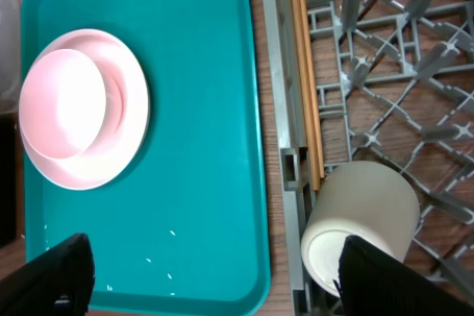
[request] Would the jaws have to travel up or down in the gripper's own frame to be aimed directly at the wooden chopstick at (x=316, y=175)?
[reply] down
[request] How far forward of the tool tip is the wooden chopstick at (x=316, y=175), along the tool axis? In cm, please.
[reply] 18 cm
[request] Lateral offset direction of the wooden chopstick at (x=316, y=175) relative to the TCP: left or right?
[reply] right
